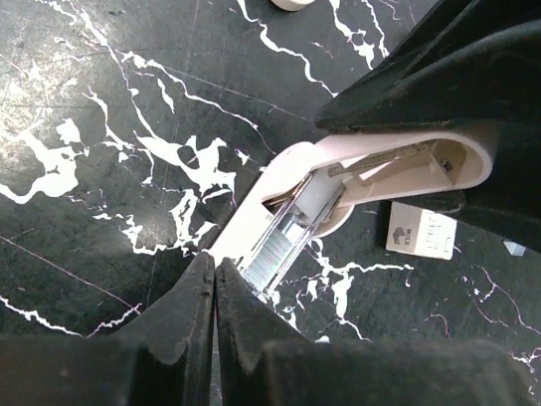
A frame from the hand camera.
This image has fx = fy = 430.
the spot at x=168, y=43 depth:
14.8 centimetres
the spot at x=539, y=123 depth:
8.6 centimetres
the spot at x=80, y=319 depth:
13.1 centimetres
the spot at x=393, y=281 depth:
21.4 centimetres
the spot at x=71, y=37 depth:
12.9 centimetres
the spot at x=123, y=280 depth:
13.9 centimetres
